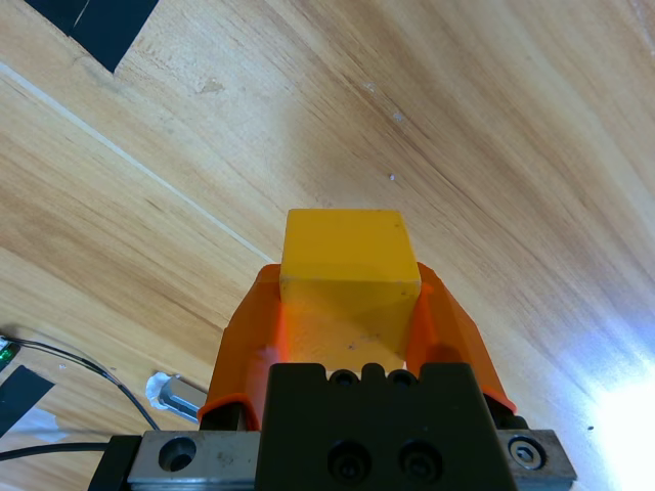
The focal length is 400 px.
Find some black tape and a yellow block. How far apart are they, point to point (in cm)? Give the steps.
Black tape: pixel (24, 388), depth ≈ 27.1 cm
Yellow block: pixel (349, 276), depth ≈ 12.0 cm
Difference in the image plane ≈ 23.0 cm
Depth difference = 27.1 - 12.0 = 15.1 cm
Total distance = √(difference in the image plane² + depth difference²) = √(23.0² + 15.1²) = 27.5 cm
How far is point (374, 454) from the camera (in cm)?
6.5
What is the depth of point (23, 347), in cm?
25.2
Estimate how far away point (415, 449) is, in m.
0.068
